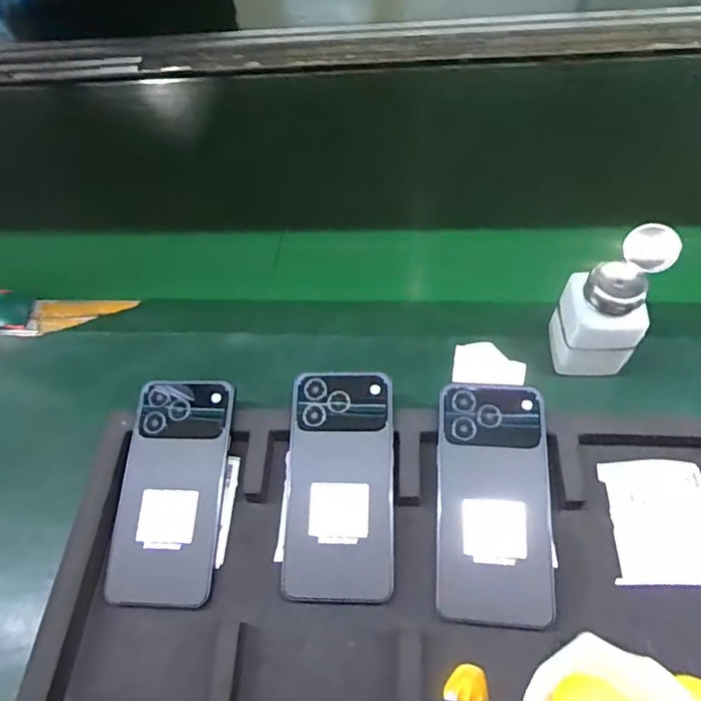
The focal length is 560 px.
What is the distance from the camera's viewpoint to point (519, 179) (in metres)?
0.853

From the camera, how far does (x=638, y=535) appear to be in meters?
0.383

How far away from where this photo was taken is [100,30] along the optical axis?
1129mm

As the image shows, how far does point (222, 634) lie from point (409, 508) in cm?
14.7

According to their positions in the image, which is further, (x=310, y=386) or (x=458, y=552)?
(x=310, y=386)

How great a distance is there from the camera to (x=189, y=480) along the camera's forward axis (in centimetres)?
40.7

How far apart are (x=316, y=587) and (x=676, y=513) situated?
10.03 inches

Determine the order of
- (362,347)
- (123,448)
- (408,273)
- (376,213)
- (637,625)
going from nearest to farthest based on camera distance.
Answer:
1. (637,625)
2. (123,448)
3. (362,347)
4. (408,273)
5. (376,213)

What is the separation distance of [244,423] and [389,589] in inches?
6.32

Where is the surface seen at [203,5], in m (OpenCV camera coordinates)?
(-0.287, -0.672, 1.081)

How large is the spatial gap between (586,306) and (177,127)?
658mm

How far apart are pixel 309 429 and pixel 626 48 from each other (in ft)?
2.204

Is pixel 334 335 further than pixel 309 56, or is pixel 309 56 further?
pixel 309 56

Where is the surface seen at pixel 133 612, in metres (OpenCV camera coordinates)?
(-0.149, 0.180, 0.381)

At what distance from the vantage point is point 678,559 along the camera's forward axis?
372mm

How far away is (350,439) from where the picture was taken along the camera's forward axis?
41.0 centimetres

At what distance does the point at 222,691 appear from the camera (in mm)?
339

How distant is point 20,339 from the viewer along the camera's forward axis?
1.707ft

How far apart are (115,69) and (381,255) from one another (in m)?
0.542

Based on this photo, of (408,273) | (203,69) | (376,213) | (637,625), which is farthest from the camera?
(376,213)

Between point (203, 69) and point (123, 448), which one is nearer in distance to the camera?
point (123, 448)

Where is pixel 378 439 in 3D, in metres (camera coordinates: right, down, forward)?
(0.021, 0.066, 0.409)

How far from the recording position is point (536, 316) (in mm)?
503
